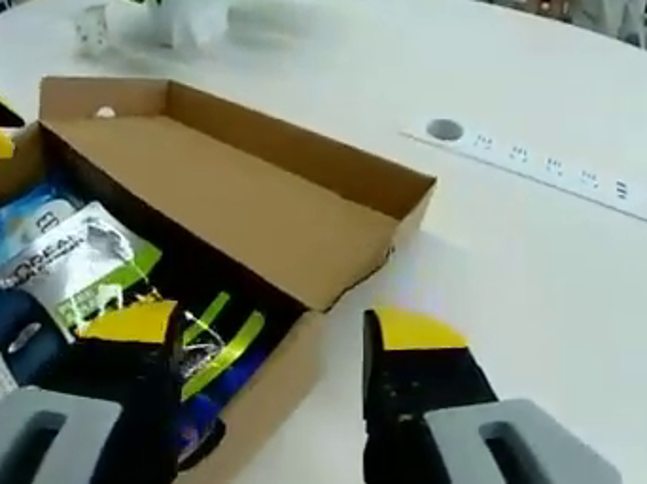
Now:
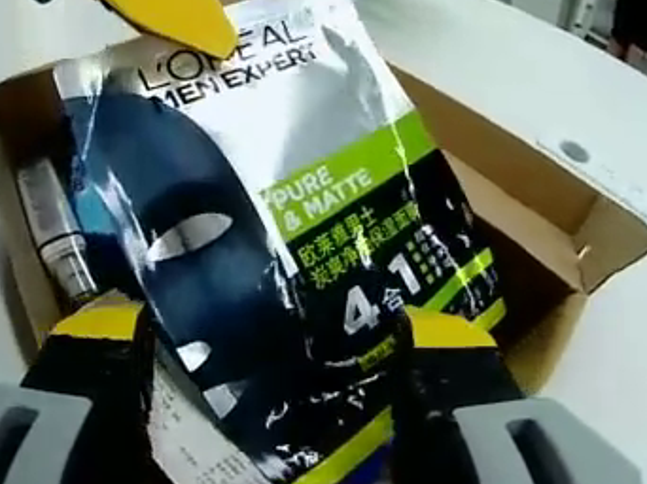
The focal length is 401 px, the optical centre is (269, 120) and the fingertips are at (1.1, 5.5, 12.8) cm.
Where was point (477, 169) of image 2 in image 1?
[315, 181]
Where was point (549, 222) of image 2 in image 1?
[385, 215]
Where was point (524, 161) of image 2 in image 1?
[346, 163]
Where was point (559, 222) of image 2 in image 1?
[396, 213]
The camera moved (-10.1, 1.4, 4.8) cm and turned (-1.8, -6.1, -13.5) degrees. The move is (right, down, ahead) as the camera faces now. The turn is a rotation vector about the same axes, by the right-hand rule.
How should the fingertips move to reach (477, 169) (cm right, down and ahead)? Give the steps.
Match in image 1: (315, 181)
Lens distortion: too large to triangulate
Depth by eye ≈ 27.9 cm
Right of the camera ≈ 16.0 cm
Down from the camera ≈ 3.7 cm
From the fingertips = (right, down, depth) - fingertips = (16.0, 3.7, 27.9) - (1.1, 5.5, 12.8) = (14.9, -1.8, 15.1) cm
Is that point where the fingertips would close? no
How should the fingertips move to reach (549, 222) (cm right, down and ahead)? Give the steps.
Match in image 1: (385, 215)
Lens distortion: too large to triangulate
Depth by eye ≈ 23.3 cm
Right of the camera ≈ 20.3 cm
Down from the camera ≈ 7.4 cm
From the fingertips = (right, down, depth) - fingertips = (20.3, 7.4, 23.3) - (1.1, 5.5, 12.8) = (19.2, 1.9, 10.5) cm
Is that point where the fingertips would close? no
